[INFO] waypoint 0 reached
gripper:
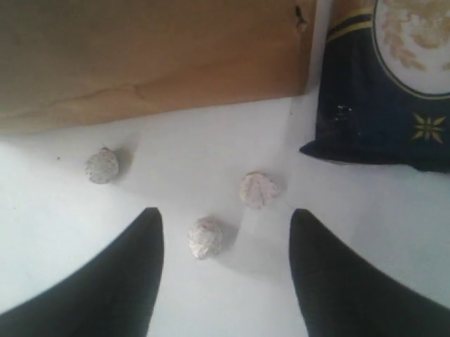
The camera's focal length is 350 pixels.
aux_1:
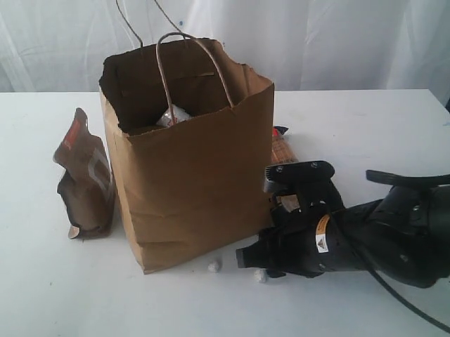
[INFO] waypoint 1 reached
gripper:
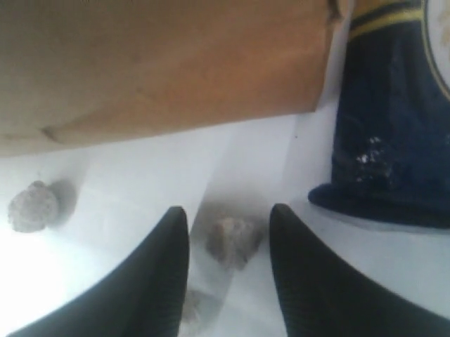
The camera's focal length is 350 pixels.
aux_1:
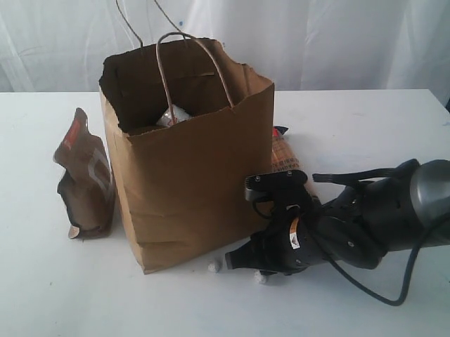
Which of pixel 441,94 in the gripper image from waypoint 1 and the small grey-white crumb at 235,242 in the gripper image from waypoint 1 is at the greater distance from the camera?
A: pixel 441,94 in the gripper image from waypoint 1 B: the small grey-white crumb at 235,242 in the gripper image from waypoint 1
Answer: B
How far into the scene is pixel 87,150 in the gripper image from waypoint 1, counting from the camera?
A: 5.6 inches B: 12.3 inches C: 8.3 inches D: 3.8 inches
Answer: A
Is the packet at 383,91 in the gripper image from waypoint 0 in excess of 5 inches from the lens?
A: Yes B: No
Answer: A
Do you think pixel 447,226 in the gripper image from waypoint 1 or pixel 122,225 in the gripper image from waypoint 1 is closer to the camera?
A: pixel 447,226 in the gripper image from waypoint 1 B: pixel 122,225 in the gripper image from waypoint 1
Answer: A
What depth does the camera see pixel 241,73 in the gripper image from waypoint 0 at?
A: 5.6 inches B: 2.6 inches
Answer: A
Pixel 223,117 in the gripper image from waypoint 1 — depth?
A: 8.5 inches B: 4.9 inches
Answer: B
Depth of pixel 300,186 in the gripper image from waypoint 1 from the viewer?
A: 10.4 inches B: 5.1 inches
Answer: B
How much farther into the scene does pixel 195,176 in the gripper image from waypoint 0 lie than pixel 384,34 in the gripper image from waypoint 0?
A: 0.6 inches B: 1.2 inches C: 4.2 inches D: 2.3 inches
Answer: B
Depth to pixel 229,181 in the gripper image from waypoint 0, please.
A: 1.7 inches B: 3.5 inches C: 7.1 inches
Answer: C
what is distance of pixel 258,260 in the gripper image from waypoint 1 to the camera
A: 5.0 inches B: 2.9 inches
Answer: A
